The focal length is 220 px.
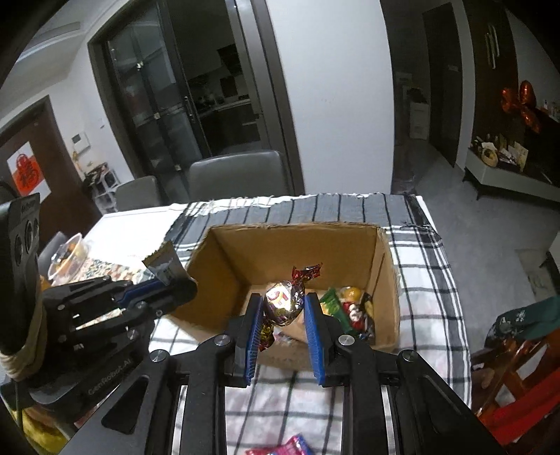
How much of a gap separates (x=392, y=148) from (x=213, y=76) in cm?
328.4

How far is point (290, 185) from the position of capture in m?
1.47

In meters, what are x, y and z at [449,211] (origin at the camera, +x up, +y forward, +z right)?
(0.248, 1.414, 1.407)

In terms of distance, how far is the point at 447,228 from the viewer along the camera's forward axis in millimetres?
1308

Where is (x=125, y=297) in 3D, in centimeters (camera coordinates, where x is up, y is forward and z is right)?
(-4.1, 12.4, -11.6)

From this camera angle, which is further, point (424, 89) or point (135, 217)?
point (424, 89)

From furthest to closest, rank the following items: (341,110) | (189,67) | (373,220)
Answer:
(189,67)
(341,110)
(373,220)

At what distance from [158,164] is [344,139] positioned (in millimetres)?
1598

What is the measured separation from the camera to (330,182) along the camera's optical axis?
1.39 meters

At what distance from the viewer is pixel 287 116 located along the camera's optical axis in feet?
3.65

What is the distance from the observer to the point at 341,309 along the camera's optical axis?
0.949 ft

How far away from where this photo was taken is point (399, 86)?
218.5 cm

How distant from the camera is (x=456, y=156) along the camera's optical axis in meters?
1.78

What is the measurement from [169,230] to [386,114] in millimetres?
1212

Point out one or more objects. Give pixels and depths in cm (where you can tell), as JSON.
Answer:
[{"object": "foil-wrapped candy", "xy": [285, 301], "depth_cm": 12.0}, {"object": "open cardboard box", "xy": [230, 259], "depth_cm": 34.1}, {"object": "checked cloth", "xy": [424, 266], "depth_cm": 34.8}, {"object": "glass bowl", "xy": [68, 257]}, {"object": "pink wrapper", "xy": [280, 448]}]

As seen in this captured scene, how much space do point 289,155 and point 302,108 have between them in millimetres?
333

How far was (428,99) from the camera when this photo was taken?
2095 millimetres

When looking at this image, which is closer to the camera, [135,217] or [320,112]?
[135,217]
